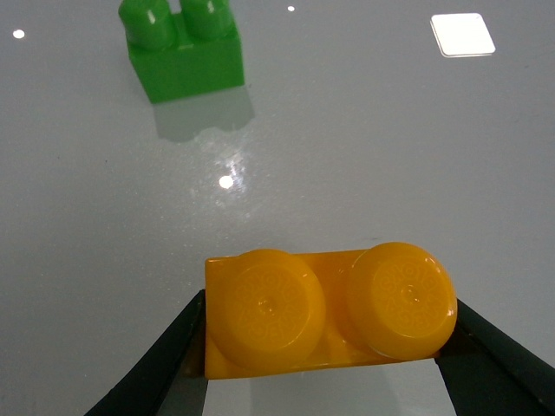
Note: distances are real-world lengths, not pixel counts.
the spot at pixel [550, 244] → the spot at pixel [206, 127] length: 211 mm
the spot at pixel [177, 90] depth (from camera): 215 mm
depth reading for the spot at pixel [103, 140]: 212 mm
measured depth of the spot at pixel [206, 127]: 217 mm
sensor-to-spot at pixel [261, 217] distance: 194 mm
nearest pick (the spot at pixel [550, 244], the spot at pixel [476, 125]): The spot at pixel [550, 244]
